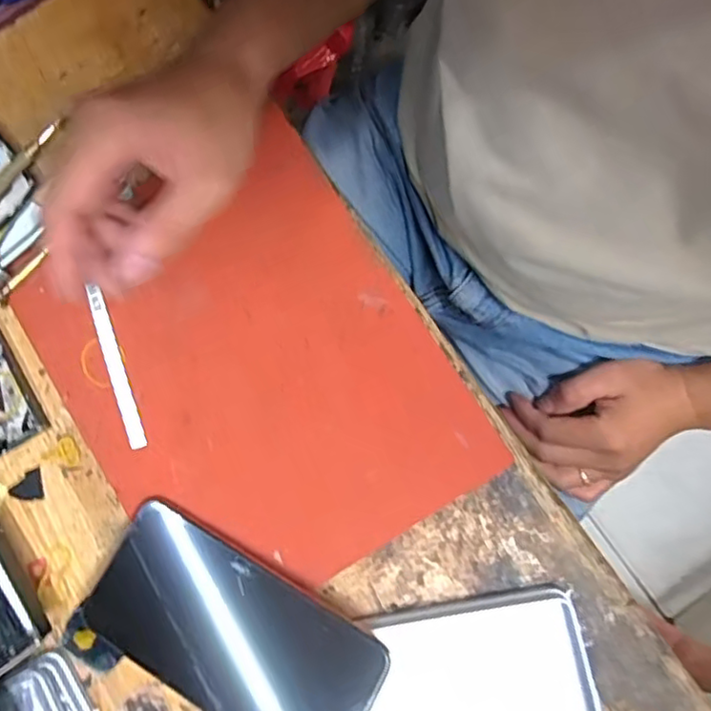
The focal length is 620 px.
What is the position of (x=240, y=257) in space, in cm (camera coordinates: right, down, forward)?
(-6.8, -5.8, 35.3)

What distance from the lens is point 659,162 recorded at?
31.9cm

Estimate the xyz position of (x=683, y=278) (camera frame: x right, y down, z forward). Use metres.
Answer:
(0.179, -0.045, 0.368)

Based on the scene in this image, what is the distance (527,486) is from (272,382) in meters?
0.154

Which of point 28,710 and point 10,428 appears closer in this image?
point 28,710

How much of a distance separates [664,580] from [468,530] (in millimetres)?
848

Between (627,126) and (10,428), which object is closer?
(627,126)

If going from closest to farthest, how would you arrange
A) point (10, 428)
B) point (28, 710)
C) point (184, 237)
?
point (184, 237) < point (28, 710) < point (10, 428)

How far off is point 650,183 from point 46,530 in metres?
0.381

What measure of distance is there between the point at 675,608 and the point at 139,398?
1001mm

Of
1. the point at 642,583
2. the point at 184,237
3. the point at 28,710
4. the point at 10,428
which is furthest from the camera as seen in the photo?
the point at 642,583

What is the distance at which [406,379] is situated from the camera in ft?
1.196

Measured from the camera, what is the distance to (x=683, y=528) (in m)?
1.077

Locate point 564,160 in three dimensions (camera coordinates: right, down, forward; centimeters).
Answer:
(11.4, -11.0, 35.3)

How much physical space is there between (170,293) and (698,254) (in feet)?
0.943

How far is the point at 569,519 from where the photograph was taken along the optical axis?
1.229ft

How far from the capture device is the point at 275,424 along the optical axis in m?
0.359

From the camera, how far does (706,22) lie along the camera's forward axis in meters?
0.245

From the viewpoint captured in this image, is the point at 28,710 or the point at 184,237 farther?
the point at 28,710

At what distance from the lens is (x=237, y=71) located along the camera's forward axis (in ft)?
0.938

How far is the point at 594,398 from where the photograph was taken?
51.1cm

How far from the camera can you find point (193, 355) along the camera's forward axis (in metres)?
0.354

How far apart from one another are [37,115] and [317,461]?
276mm
